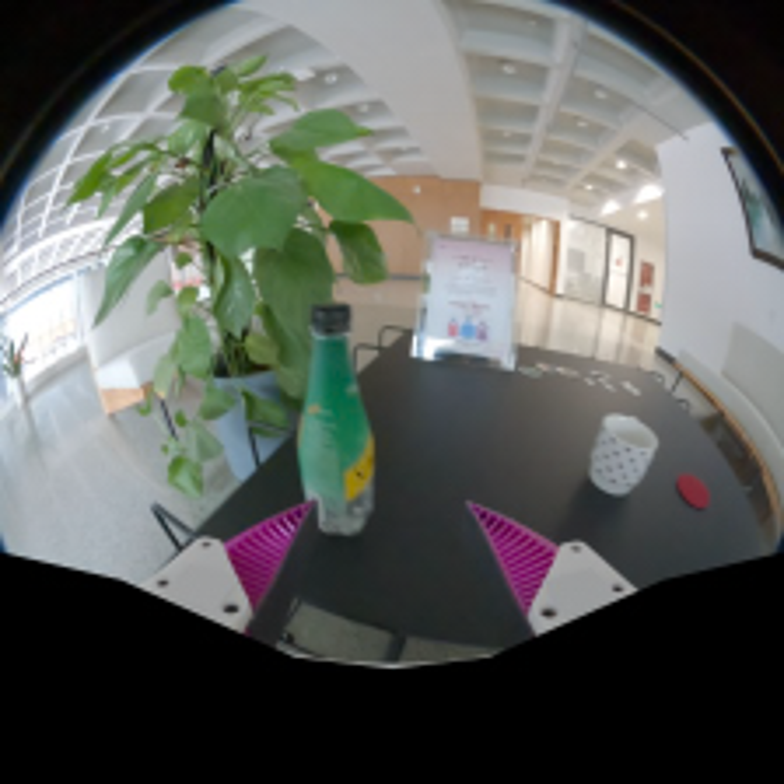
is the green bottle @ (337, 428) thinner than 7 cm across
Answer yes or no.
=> yes
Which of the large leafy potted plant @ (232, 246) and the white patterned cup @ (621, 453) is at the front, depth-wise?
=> the white patterned cup
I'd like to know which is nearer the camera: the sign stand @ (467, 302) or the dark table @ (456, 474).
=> the dark table
